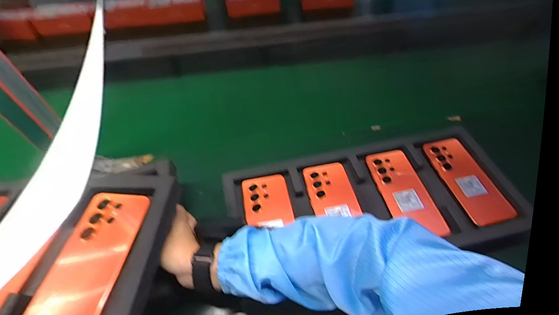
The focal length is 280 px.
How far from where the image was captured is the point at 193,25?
3.691 ft

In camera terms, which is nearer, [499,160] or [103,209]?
[103,209]

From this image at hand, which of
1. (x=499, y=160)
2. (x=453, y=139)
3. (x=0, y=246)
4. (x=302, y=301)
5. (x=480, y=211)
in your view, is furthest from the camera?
(x=499, y=160)

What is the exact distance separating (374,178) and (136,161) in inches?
19.42

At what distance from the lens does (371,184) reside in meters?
0.512

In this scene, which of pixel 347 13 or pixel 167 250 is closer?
pixel 167 250

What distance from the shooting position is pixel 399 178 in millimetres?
514

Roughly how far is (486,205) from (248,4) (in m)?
0.922

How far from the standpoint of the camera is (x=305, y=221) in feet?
1.149

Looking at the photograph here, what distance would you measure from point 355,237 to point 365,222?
2.0cm

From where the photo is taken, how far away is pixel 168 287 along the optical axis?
37.7cm

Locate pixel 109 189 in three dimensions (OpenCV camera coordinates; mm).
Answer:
(-227, 43, 379)

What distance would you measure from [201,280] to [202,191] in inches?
9.46

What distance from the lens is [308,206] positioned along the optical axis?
48.7 cm

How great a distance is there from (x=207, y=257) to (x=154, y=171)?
21.3cm

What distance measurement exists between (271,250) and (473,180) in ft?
1.341

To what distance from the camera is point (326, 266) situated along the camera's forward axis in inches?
12.25

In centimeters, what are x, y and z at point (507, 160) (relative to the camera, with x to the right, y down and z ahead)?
(57.9, 0.6, 71.9)

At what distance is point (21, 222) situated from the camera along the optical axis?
252mm

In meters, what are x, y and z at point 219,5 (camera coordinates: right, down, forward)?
(-0.262, -0.665, 1.239)

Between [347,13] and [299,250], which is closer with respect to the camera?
[299,250]

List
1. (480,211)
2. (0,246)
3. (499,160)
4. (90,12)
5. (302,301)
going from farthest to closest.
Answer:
(90,12) > (499,160) > (480,211) > (302,301) > (0,246)

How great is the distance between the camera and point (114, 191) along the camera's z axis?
1.248ft
